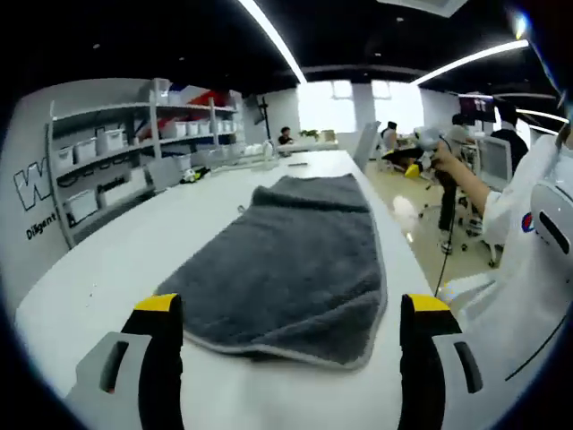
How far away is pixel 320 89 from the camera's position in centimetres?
524.5

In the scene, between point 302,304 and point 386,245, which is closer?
point 302,304

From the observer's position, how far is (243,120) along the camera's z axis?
17.413 ft

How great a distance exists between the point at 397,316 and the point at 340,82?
6732 mm

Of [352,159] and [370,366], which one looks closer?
[370,366]

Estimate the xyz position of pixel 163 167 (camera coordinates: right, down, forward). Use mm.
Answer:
(-1550, -586, 1889)

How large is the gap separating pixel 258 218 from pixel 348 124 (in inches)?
243.54

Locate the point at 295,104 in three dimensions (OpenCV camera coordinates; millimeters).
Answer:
(186, -3762, 5681)

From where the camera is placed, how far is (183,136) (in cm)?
251.7

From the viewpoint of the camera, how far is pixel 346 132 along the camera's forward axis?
5572mm

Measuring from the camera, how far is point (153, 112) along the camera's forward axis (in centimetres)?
175.1

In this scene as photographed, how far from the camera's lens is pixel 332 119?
5.588 meters

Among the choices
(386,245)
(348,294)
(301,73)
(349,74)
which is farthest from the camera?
(349,74)

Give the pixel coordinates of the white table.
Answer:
(98, 296)

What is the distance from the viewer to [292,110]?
579.8 cm

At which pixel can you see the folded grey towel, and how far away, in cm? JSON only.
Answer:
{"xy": [291, 260], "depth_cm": 29.8}

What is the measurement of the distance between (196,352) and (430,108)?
7.487 meters

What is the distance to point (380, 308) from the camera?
0.182 metres

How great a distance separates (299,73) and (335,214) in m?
5.134
